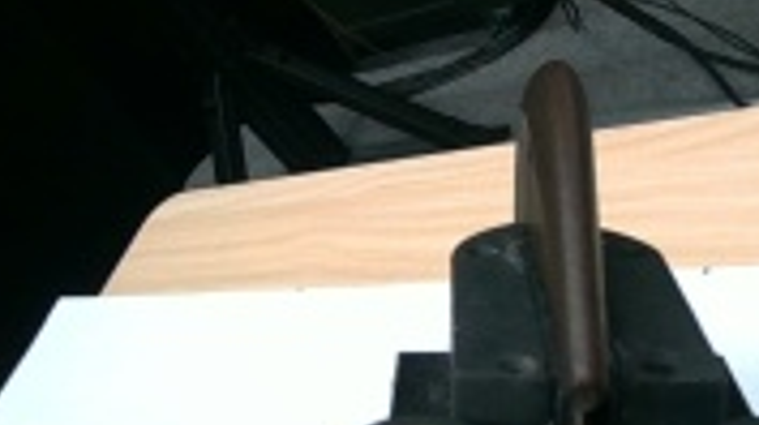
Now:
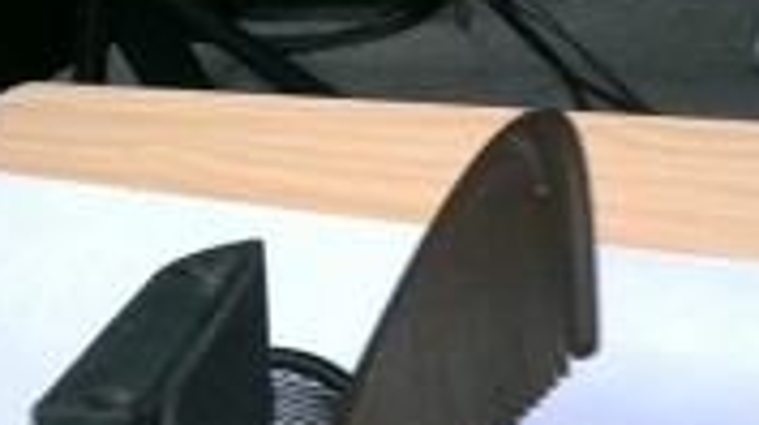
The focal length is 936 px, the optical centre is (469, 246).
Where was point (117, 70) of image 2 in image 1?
[253, 150]
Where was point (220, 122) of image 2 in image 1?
[370, 197]
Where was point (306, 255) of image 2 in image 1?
hidden
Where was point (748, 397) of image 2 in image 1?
out of view
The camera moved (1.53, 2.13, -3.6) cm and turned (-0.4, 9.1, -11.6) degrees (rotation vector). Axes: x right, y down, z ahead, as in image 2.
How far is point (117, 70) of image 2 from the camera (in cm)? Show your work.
In image 1: (253, 150)
Lens distortion: small
Corrected for the turn = (253, 150) rotated by (0.4, -9.1, 11.6) degrees = (116, 79)
Shift in y = 79 - 70 = 9 px, too small to triangulate
Depth by eye ≈ 165.3 cm
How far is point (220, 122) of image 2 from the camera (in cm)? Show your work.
In image 1: (370, 197)
Lens distortion: small
Corrected for the turn = (370, 197) rotated by (0.4, -9.1, 11.6) degrees = (230, 154)
Shift in y = 154 - 122 = 32 px
Pixels from centre = 154 - 246 = -92 px
Depth = (focal length * move down - pixels from centre * move ahead) / shift = (936 * 2.13 - (-92) * (-3.6)) / 32 = (1993.68 - 331.2) / 32 = 1662.48 / 32 = 52.0 cm
